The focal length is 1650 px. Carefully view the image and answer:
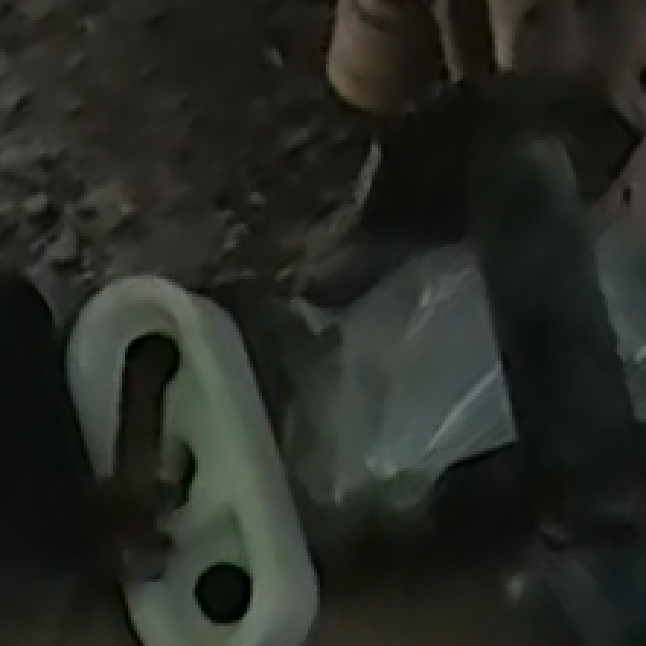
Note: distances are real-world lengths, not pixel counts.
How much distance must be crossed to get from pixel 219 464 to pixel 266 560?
1.8 cm

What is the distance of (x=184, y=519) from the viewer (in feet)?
0.88

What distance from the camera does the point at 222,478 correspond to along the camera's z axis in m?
0.27

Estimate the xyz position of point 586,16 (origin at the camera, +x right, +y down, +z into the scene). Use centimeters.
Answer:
(10.9, -12.7, 71.5)

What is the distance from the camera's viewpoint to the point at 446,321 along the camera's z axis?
0.786 ft

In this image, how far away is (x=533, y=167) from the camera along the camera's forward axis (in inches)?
8.49

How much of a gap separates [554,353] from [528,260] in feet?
0.04

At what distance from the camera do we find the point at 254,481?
0.27 meters

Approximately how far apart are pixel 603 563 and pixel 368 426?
49 millimetres

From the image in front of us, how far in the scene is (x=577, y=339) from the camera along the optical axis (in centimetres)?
20.4

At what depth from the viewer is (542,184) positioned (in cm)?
21.6

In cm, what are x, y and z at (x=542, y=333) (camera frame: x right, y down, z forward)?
(2.7, 0.1, 20.6)

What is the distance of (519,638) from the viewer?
28.8cm

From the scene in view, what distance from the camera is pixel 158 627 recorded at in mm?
264

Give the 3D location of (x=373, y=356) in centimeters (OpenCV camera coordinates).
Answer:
(0.8, 0.5, 25.2)
